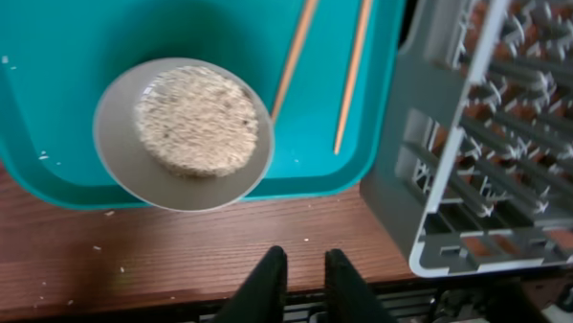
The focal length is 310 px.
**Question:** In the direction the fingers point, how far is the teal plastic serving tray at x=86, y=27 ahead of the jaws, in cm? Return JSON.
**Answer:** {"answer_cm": 16.1}

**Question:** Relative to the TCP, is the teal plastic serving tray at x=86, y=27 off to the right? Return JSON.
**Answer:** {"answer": false}

